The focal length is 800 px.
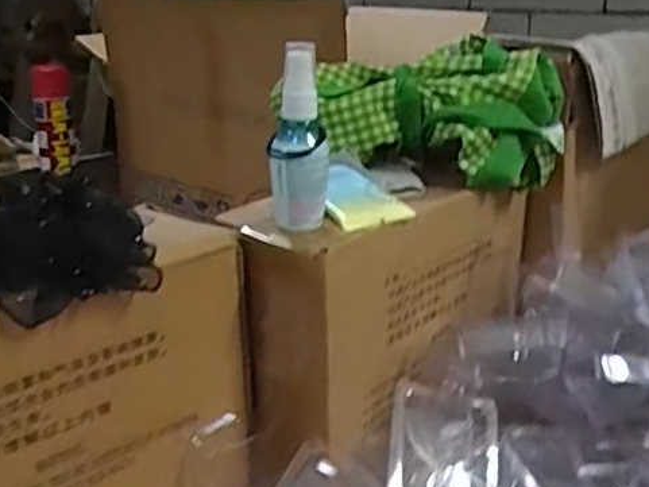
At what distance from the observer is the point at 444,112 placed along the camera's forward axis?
24.72 inches

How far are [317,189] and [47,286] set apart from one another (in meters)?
0.19

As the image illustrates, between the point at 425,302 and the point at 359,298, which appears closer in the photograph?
the point at 359,298

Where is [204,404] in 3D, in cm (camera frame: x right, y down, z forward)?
(-8.1, 10.8, 53.6)

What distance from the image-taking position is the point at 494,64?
65.2 cm

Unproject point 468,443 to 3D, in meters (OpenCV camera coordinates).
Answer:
(0.103, 0.142, 0.571)

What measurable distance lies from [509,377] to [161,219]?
0.950ft

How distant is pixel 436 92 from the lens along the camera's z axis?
25.02 inches

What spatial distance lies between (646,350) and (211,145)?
34.15 inches

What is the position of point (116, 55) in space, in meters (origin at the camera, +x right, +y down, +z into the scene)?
(-0.400, -0.361, 1.520)

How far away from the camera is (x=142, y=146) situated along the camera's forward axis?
1.45m

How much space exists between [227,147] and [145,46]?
9.88 inches

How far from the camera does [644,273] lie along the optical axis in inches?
25.22

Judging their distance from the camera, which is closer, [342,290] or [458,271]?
[342,290]

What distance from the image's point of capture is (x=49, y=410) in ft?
1.50

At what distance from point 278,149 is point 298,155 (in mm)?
15

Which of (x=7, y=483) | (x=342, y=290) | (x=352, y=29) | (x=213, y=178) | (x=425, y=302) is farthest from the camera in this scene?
(x=213, y=178)

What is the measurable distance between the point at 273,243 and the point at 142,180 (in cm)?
98.6

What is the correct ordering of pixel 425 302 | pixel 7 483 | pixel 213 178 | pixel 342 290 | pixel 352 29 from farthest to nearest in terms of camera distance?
1. pixel 213 178
2. pixel 352 29
3. pixel 425 302
4. pixel 342 290
5. pixel 7 483

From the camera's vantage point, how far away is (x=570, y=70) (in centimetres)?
66.6

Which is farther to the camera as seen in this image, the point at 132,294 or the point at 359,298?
the point at 359,298

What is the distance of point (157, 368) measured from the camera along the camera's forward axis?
50.5cm

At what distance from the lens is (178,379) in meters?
0.52
